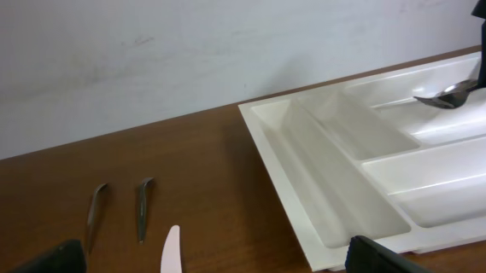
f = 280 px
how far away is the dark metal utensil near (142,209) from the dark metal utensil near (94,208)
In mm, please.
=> 79
